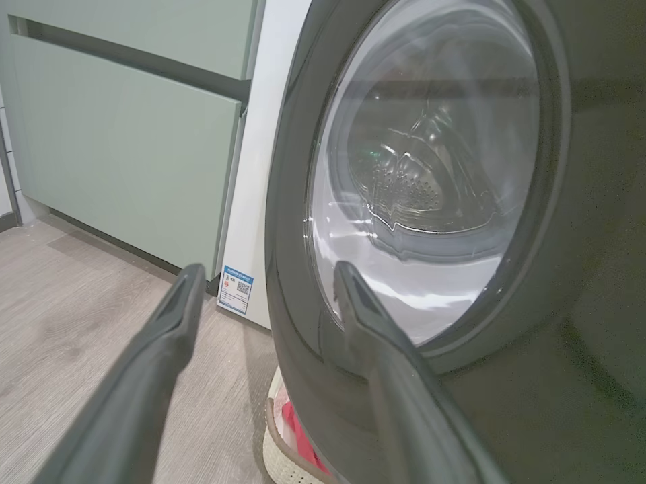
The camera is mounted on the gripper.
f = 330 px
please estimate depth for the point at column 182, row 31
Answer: 0.454 m from the camera.
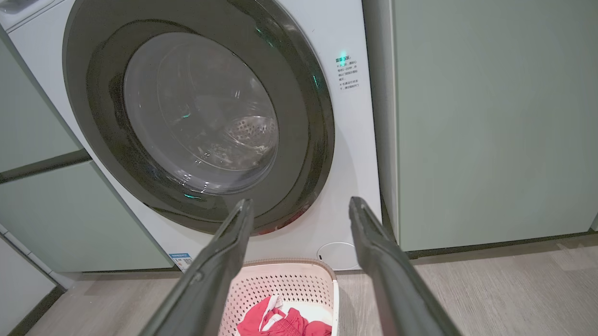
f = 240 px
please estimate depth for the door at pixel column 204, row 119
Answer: 0.453 m from the camera.
